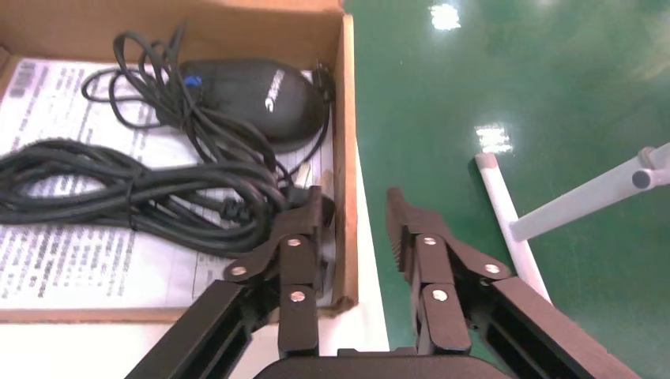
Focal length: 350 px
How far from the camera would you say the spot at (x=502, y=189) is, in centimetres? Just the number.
91
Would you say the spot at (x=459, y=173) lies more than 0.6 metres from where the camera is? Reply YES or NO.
YES.
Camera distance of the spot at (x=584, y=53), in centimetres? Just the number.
112
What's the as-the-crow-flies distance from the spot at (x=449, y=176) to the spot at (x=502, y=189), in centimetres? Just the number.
14
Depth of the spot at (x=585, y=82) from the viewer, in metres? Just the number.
1.08
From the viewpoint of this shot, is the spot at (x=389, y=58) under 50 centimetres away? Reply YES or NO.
NO.
